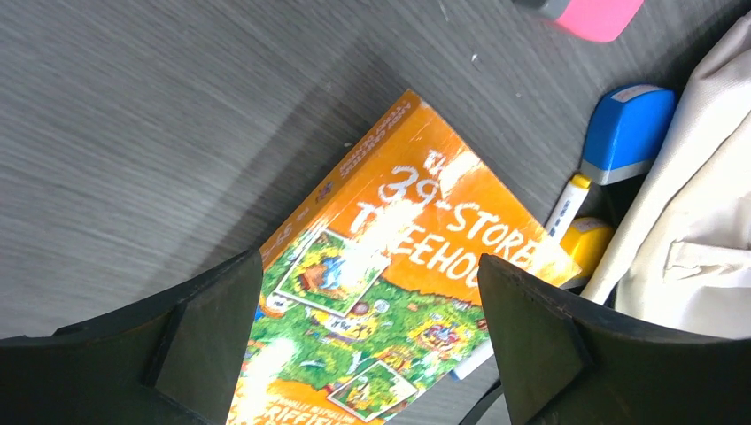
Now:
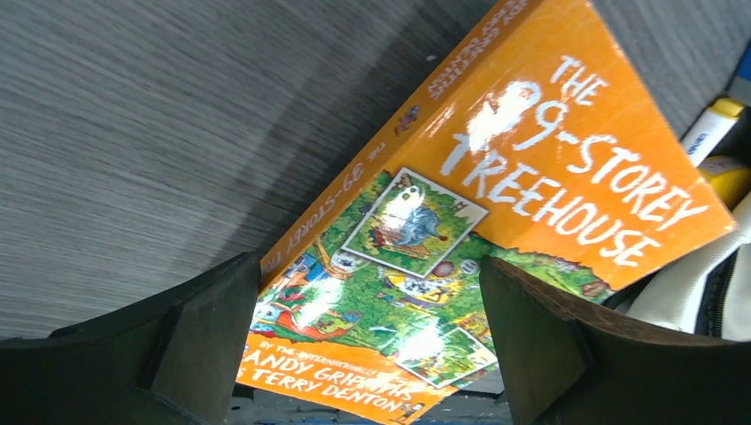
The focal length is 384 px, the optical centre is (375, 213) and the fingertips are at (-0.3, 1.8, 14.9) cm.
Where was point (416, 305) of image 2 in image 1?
[340, 340]
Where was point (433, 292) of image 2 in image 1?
[353, 329]
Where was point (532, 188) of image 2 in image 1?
[423, 242]
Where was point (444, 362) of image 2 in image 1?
[369, 395]
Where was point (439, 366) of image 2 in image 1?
[365, 399]
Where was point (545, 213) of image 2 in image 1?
[436, 262]
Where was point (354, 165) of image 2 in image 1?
[286, 224]
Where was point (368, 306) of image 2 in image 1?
[299, 343]
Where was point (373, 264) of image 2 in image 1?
[301, 304]
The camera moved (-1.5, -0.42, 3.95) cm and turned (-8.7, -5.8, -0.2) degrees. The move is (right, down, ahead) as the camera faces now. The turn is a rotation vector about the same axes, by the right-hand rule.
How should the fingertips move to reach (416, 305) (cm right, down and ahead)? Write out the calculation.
In image 1: (340, 340)
Lens distortion: small
Without the rotation = (340, 340) rotated by (8.7, 5.8, 0.2) degrees = (379, 277)
Disparity in x = 379 - 416 = -37 px
Pixels from centre = 379 - 375 = 4 px
Depth = (focal length · move right - pixels from centre · move ahead) / disparity = (384 · (-1.5) - 4 · 3.95) / (-37) = (-576 - 15.8) / (-37) = -591.8 / (-37) = 16.0 cm
Right of the camera = (x - centre x) · depth / focal length = (416 - 375) · 16.0 / 384 = 1.7 cm
Down from the camera = (y - centre y) · depth / focal length = (305 - 213) · 16.0 / 384 = 3.8 cm
From the fingertips = (right, down, depth) - fingertips = (1.7, 3.8, 16.0) - (-0.3, 1.8, 14.9) = (2.0, 2.0, 1.1) cm
If I closed now, would that point be between the fingertips? no
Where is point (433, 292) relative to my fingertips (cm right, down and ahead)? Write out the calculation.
In image 1: (353, 329)
Lens distortion: small
Without the rotation = (353, 329) rotated by (8.7, 5.8, 0.2) degrees = (392, 268)
Disparity in x = 392 - 433 = -41 px
Pixels from centre = 392 - 375 = 17 px
Depth = (focal length · move right - pixels from centre · move ahead) / disparity = (384 · (-1.5) - 17 · 3.95) / (-41) = (-576 - 67.15) / (-41) = -643.15 / (-41) = 15.7 cm
Right of the camera = (x - centre x) · depth / focal length = (433 - 375) · 15.7 / 384 = 2.4 cm
Down from the camera = (y - centre y) · depth / focal length = (292 - 213) · 15.7 / 384 = 3.2 cm
From the fingertips = (right, down, depth) - fingertips = (2.4, 3.2, 15.7) - (-0.3, 1.8, 14.9) = (2.7, 1.4, 0.8) cm
If I closed now, would that point be between the fingertips? maybe
